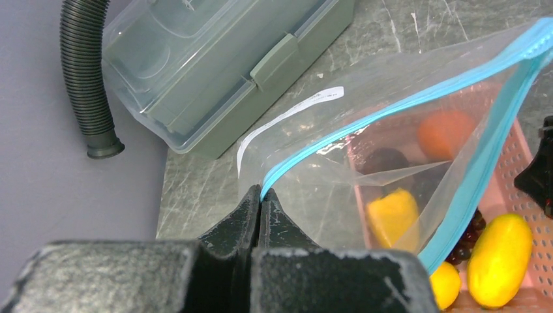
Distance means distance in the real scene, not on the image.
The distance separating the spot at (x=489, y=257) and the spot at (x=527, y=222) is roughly 6.7cm.
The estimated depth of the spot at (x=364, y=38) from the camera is 54.0cm.
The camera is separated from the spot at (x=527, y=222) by 33.8cm.
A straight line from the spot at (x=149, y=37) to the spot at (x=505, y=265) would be 53.1cm long.
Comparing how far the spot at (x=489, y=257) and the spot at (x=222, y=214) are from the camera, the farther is the spot at (x=222, y=214).
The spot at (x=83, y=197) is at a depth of 43.2cm.
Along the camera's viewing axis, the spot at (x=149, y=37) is 38.9cm out.
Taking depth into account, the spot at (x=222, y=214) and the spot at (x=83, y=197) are 22.3cm apart.
